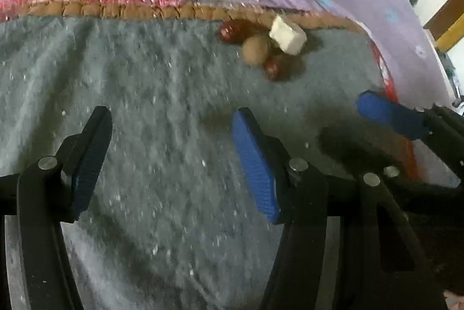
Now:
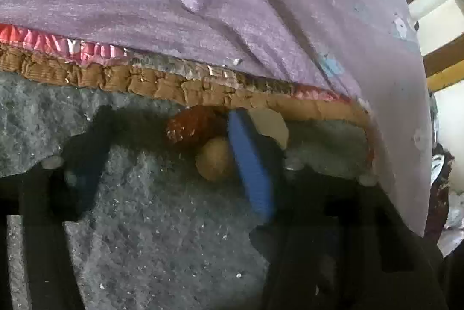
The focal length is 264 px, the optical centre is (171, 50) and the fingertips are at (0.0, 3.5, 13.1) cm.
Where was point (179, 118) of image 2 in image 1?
[231, 25]
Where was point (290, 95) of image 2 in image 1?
[299, 15]
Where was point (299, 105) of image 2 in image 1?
[307, 19]
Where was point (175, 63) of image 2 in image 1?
[219, 1]
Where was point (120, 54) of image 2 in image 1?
out of view
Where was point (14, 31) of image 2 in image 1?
out of view
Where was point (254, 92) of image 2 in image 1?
[274, 14]
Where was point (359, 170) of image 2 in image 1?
[369, 64]
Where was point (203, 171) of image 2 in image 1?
[248, 58]
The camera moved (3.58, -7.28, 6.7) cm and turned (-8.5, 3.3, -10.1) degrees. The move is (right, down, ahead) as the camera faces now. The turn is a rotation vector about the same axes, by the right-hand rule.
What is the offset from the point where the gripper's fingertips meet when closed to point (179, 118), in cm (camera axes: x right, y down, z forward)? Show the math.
In image 1: (231, 25)
Lens distortion: small
With the camera's turn undone = (231, 25) rotated by (8.5, -3.3, 10.1) degrees = (223, -5)
Parallax in y = -5 - 118 = -123 px
Pixels from centre = -5 - 50 = -55 px
Depth = (focal length × move down - pixels from centre × move ahead) / parallax = (264 × (-7.28) - (-55) × 6.7) / (-123) = (-1921.92 - (-368.5)) / (-123) = -1553.42 / (-123) = 12.6 cm
Right of the camera = (x - centre x) × depth / focal length = (179 - 171) × 12.6 / 264 = 0.4 cm
Down from the camera = (y - centre y) × depth / focal length = (118 - 50) × 12.6 / 264 = 3.2 cm
Offset = (right, down, depth) - fingertips = (0.4, 3.2, 12.6) - (0.0, 3.5, 13.1) = (0.4, -0.3, -0.5) cm
Would the fingertips close on that exact spot? yes
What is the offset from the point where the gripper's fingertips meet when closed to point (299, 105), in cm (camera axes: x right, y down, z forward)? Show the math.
In image 1: (307, 19)
Lens distortion: large, but it mostly cancels out here
With the camera's turn undone = (307, 19) rotated by (8.5, -3.3, 10.1) degrees = (298, 3)
Parallax in y = 3 - 105 = -102 px
Pixels from centre = 3 - 50 = -47 px
Depth = (focal length × move down - pixels from centre × move ahead) / parallax = (264 × (-7.28) - (-47) × 6.7) / (-102) = (-1921.92 - (-314.9)) / (-102) = -1607.02 / (-102) = 15.8 cm
Right of the camera ≈ 8.5 cm
Down from the camera ≈ 3.6 cm
Offset = (right, down, depth) - fingertips = (8.5, 3.6, 15.8) - (0.0, 3.5, 13.1) = (8.5, 0.1, 2.7) cm
Would the fingertips close on that exact spot? no
